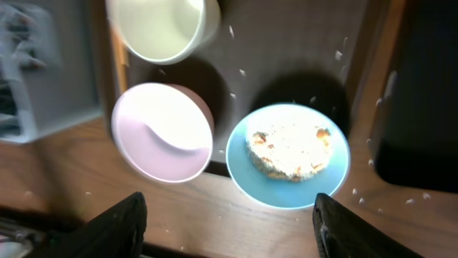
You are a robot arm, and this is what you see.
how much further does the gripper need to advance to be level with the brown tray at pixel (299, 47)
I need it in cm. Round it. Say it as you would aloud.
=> Eighteen centimetres
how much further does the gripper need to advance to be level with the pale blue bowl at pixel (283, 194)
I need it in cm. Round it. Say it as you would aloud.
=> Thirteen centimetres
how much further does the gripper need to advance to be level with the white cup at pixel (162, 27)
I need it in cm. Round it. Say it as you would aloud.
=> Seventeen centimetres
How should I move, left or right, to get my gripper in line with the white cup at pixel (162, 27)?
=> Left
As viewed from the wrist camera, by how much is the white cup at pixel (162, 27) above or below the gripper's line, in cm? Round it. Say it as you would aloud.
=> Up seven centimetres
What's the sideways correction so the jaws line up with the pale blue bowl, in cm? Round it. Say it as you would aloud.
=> Right six centimetres
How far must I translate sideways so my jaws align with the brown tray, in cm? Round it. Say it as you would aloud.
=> Right seven centimetres
